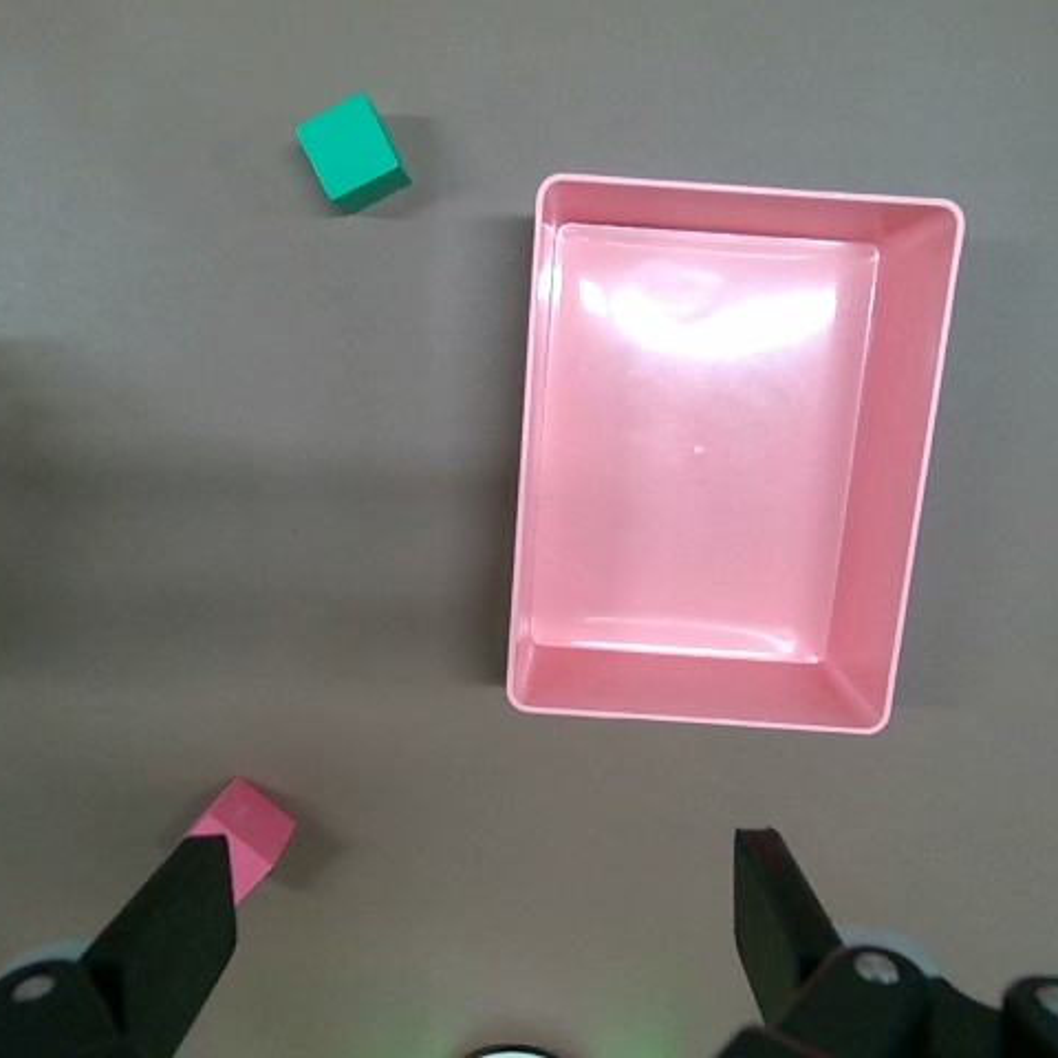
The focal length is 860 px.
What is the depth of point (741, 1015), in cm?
69.1
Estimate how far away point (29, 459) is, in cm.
61.3
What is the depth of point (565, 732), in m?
0.65
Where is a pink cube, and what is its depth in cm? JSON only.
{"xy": [254, 827], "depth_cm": 62.6}
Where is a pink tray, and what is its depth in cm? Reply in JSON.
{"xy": [735, 369], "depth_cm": 58.7}
